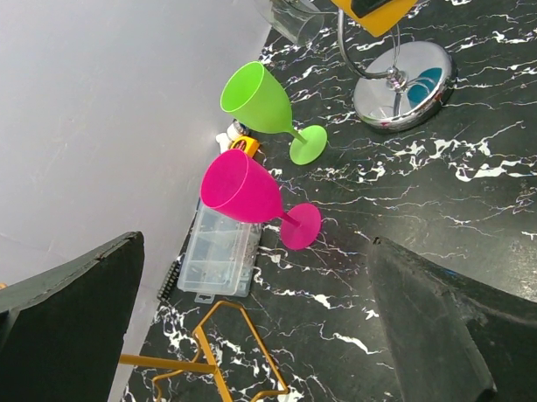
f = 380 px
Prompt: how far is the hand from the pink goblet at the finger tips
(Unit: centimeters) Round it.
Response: 30

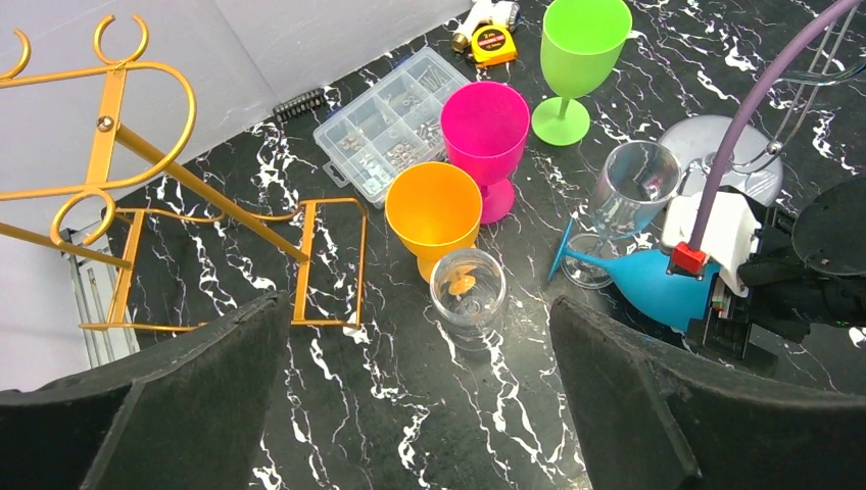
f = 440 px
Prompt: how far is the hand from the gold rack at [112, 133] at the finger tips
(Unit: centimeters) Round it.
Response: 22

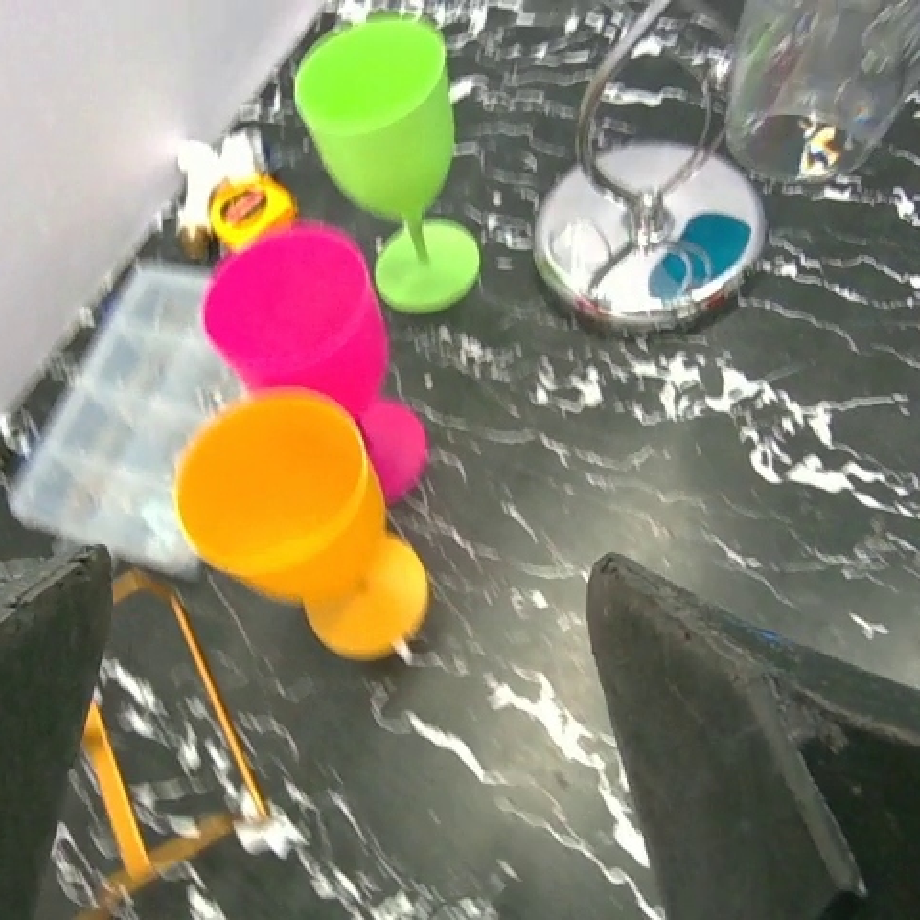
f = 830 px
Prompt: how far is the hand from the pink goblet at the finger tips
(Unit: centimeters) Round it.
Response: 30

